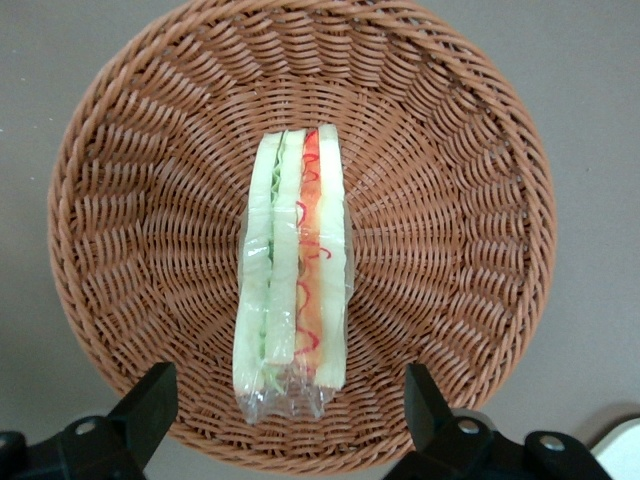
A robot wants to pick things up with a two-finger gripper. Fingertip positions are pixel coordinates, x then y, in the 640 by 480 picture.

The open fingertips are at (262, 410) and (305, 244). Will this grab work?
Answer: No

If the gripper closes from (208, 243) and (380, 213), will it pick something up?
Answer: Yes

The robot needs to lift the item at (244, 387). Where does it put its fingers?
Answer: [[216, 266], [369, 251]]

